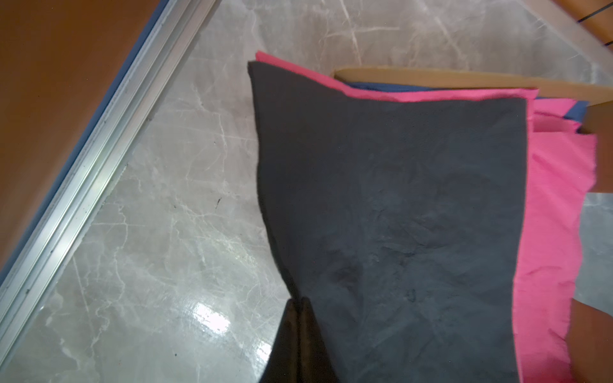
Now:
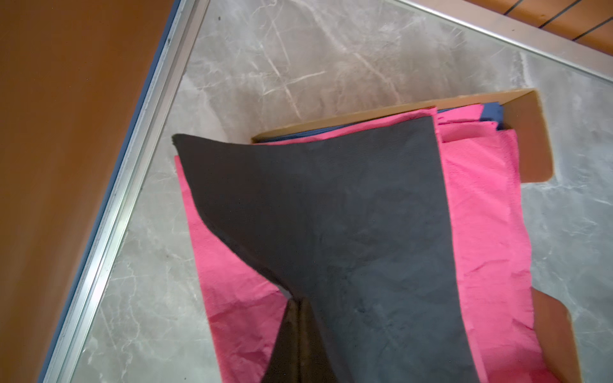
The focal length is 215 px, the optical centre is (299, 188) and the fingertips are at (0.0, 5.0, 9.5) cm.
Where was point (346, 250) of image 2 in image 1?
[406, 233]
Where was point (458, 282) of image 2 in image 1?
[514, 284]
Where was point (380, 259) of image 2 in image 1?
[443, 248]
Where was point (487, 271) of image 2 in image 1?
[539, 276]
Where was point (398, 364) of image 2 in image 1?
[441, 361]
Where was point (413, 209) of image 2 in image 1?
[488, 198]
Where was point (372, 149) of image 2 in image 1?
[458, 123]
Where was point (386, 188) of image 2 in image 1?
[464, 170]
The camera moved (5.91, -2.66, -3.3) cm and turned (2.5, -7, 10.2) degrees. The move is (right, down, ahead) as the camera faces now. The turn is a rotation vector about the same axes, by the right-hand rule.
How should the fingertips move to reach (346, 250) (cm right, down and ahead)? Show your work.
In image 1: (406, 233)
Lens distortion: small
Corrected for the turn = (406, 233) rotated by (-2.5, 7, -10.2) degrees = (450, 223)
Shift in x = 450 - 346 = 104 px
Pixels from centre = 450 - 299 = 151 px
Depth = (focal length × move right - pixels from centre × move ahead) / shift = (215 × 5.91 - 151 × (-3.3)) / 104 = (1270.65 - (-498.3)) / 104 = 1768.95 / 104 = 17.0 cm
Right of the camera ≈ 3.7 cm
Down from the camera ≈ 4.6 cm
Offset = (right, down, depth) - fingertips = (3.7, 4.6, 17.0) - (0.0, 5.0, 9.5) = (3.7, -0.4, 7.5) cm
Between the fingers? no
